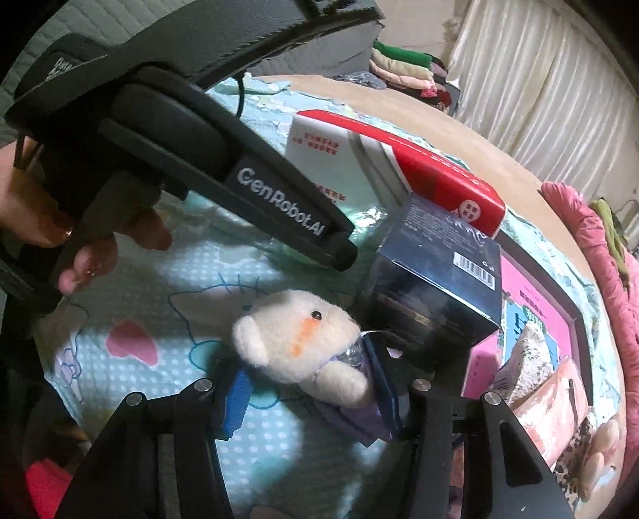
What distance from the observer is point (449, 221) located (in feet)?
0.38

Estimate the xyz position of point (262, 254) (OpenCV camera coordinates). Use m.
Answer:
(-0.034, -0.012, 0.158)

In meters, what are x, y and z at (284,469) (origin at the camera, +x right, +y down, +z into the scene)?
(-0.014, 0.086, 0.082)

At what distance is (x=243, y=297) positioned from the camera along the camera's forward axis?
137 millimetres

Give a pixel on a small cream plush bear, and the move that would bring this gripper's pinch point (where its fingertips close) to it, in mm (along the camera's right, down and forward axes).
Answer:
(303,331), offset (-6, -14, -36)

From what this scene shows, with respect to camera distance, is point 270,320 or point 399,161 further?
point 399,161

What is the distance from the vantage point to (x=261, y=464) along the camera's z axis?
8.1 centimetres

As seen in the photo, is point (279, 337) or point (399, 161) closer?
point (279, 337)

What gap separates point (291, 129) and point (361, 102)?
58.3 centimetres

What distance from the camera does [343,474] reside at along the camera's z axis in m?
0.09

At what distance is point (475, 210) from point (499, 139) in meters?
2.77

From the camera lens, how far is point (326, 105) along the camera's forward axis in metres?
0.45

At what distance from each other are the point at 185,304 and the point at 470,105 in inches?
112.13

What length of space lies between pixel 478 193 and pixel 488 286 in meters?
0.07

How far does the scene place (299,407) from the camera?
104 millimetres

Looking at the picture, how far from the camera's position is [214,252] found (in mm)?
151

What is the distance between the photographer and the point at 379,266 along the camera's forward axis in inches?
3.60

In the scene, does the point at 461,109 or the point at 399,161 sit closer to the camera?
the point at 399,161
